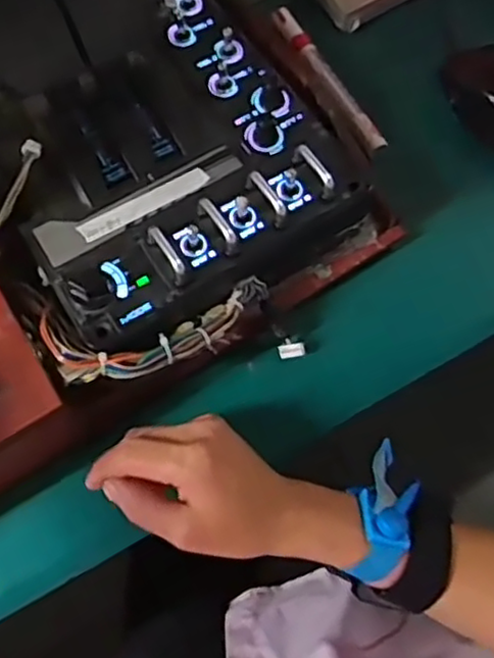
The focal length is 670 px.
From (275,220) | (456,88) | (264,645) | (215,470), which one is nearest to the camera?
(215,470)

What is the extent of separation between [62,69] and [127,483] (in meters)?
0.232

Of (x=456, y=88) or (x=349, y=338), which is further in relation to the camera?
(x=349, y=338)

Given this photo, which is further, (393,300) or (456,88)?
(393,300)

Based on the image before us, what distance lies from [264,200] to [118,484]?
16.9 centimetres

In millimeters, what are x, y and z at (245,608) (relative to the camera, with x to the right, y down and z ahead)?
(-2, 248, 617)

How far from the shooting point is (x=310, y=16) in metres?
0.514

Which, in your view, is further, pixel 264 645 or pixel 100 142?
pixel 264 645

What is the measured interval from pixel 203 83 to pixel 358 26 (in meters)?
0.165

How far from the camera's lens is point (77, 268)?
0.359m

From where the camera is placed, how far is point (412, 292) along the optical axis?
0.613 m

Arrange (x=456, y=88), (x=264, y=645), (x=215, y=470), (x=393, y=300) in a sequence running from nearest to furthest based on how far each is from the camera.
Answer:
(x=215, y=470)
(x=456, y=88)
(x=264, y=645)
(x=393, y=300)

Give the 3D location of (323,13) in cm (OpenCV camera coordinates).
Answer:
(5.9, -24.5, 50.9)

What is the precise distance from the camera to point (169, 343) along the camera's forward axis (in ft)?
1.183

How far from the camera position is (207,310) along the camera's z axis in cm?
37.4

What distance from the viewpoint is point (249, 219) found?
368 mm

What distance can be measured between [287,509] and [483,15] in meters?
0.407

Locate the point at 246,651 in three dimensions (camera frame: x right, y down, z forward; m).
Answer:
(-0.001, 0.258, 0.558)

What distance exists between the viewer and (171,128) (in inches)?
15.38

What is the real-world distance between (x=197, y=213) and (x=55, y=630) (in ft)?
2.703

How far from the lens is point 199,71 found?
16.06 inches

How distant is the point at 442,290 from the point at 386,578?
0.295m

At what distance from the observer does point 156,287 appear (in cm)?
35.5
